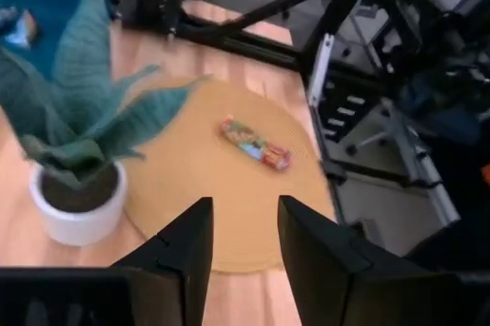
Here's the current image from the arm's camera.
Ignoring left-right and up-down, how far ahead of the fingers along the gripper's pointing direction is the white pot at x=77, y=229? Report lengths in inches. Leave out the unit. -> 7
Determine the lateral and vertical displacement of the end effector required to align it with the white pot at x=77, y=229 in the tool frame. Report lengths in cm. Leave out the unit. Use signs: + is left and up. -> (16, -12)
